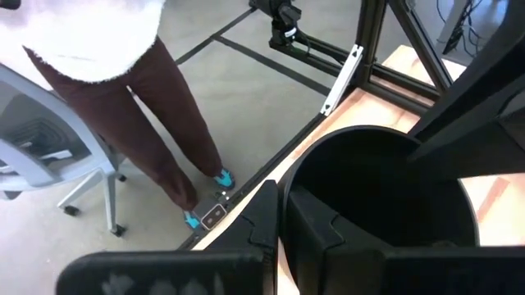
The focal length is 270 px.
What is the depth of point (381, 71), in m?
0.60
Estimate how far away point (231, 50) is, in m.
2.21
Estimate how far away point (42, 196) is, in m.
1.56
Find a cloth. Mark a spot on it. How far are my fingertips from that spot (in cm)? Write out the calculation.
Where the fingertips would meet: at (287, 192), depth ≈ 10.9 cm
Cloth: at (101, 101), depth ≈ 73.2 cm
Ahead = object depth - fingertip depth = 73.2 - 10.9 = 62.3 cm
Right of the fingertips ≈ -45.0 cm
Down from the fingertips ≈ -14.5 cm
Total distance = √(ahead² + right² + down²) = √(62.3² + (-45.0)² + (-14.5)²) = 78.2 cm
